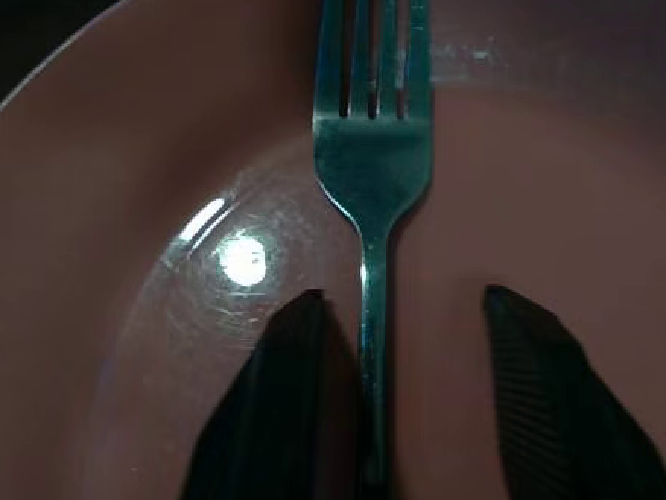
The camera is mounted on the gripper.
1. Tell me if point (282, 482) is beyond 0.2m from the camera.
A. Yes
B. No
B
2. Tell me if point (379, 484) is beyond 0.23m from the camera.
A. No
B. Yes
A
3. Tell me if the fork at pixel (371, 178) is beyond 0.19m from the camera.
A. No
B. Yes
A
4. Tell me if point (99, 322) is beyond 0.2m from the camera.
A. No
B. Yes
A
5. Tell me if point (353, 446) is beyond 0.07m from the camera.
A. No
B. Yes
B
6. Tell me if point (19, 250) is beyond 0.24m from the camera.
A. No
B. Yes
A
